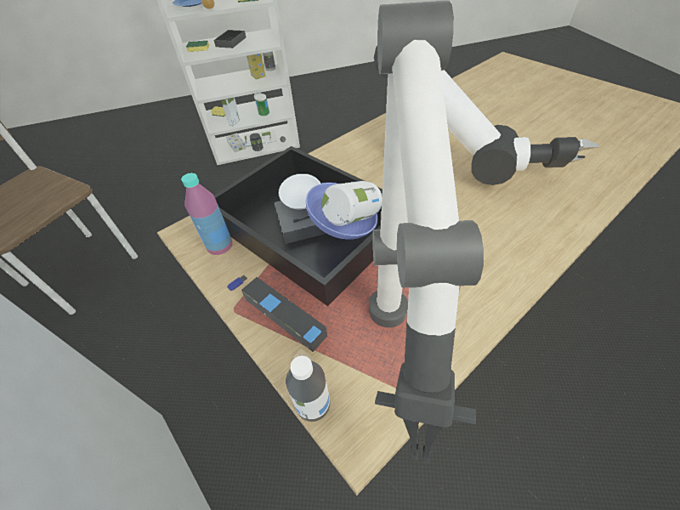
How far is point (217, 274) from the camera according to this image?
2.705 ft

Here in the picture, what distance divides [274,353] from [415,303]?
434mm

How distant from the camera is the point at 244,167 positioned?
242.1cm

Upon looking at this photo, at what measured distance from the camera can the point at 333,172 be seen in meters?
0.94

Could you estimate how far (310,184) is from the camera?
36.18 inches

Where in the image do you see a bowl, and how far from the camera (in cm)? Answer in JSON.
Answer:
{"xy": [297, 190], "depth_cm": 92.1}

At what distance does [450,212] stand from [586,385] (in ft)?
4.78

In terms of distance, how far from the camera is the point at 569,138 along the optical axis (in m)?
0.86

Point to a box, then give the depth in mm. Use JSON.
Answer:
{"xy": [286, 314], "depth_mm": 701}

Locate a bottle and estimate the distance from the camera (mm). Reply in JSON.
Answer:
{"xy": [206, 216], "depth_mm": 774}

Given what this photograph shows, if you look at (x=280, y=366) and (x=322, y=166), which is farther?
(x=322, y=166)

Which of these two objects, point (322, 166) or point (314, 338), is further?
point (322, 166)

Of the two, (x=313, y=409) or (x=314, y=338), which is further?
(x=314, y=338)

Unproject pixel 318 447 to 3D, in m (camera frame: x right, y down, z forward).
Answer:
(-0.077, 0.683, 1.284)

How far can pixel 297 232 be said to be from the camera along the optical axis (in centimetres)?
85.5

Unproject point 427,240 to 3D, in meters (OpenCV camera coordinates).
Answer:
(0.073, -0.012, 0.300)

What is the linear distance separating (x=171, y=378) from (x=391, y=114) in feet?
4.83

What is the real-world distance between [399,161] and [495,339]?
43.1 cm

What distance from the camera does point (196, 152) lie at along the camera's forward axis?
2.57 metres

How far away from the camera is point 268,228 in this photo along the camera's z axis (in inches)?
35.86
